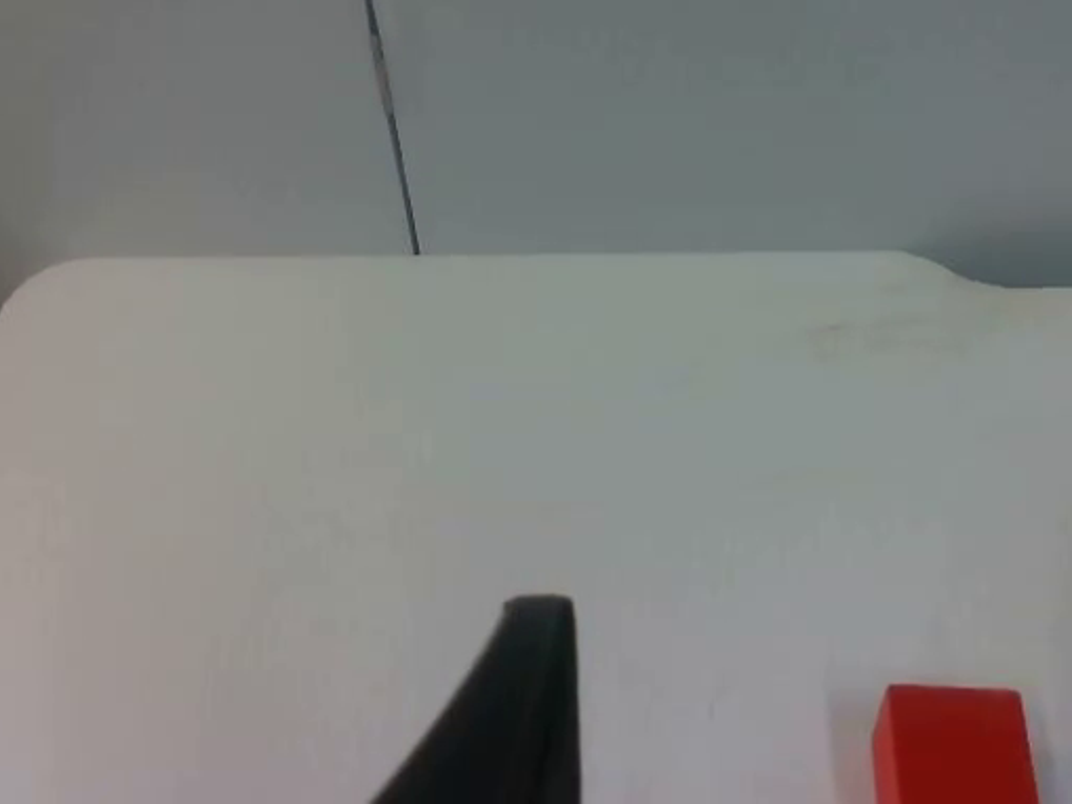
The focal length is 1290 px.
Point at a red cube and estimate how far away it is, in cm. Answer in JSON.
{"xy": [948, 746], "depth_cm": 47.2}
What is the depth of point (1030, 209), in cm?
70.1
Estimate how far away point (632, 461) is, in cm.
62.1
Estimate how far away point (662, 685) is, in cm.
54.1
